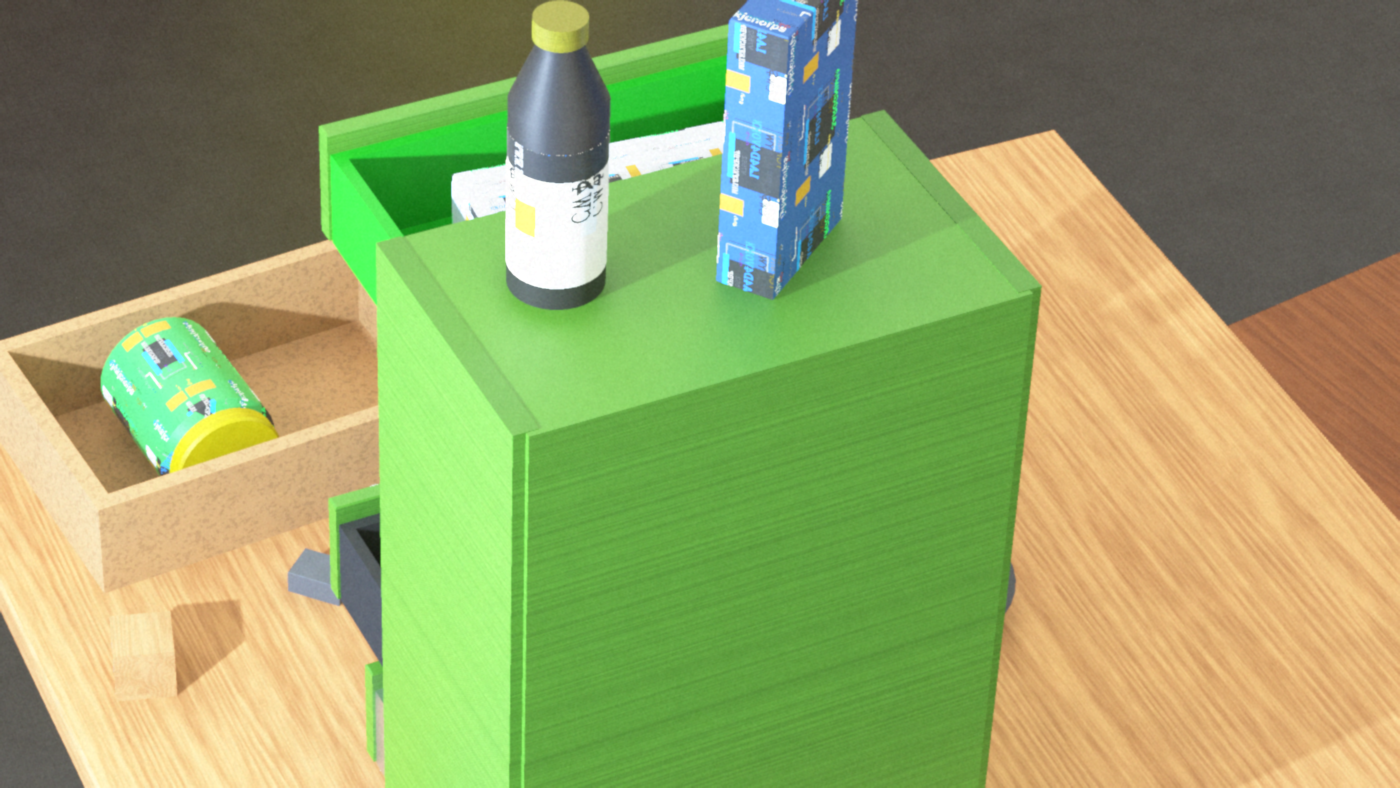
The depth gap between the box near <783, 137> and the farther jar near <181, 396> is 0.63 m.
The block near <312, 577> lies at roughly 2.78 m from the camera.
distance from the jar near <181, 396> to the cube near <143, 656> is roughly 0.22 m
The difference in camera distance, point <165, 214> minus the cube near <143, 656>, is 1.79 m.
Between point <294, 230> and point <198, 528>, the one more in the foreground is point <198, 528>.
The distance between the lens and point <346, 657> is 2.75 m.
The image puts point <123, 692> at a depth of 2.71 m.
The camera sees point <277, 645> at a depth of 2.76 m.
